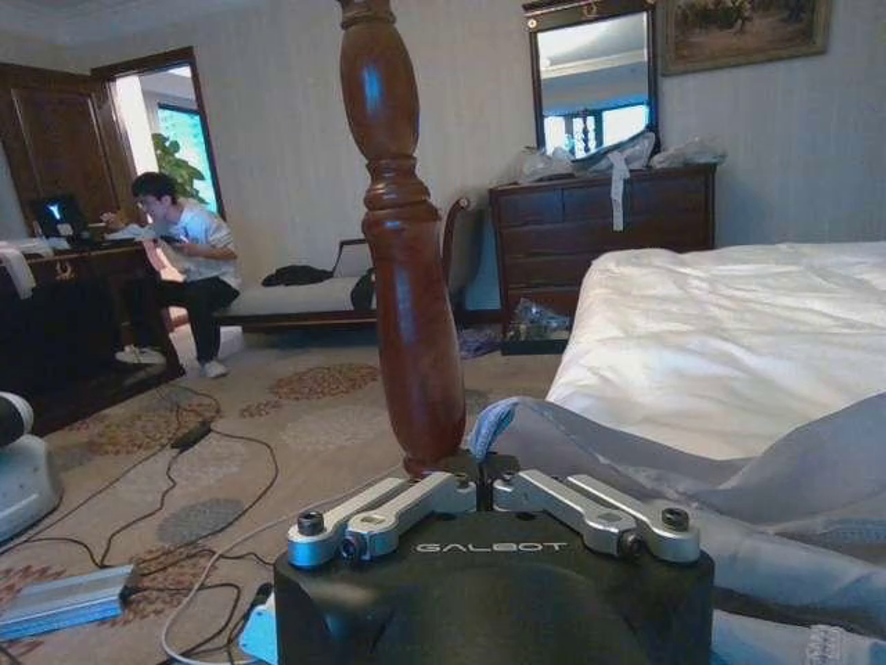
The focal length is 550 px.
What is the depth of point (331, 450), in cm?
200.4
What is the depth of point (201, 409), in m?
2.611
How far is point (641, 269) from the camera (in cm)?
129.9
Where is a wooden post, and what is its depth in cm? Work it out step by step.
Pixel: (404, 263)
Opposite edges: (366, 241), (439, 231)
Apparent span = √((439 − 366)² + (241 − 231)²) = 74 px
Physical span ≈ 8.3 cm
Distance from the camera = focal length × physical span / apparent span = 550 × 8.3 / 74 = 61.7 cm
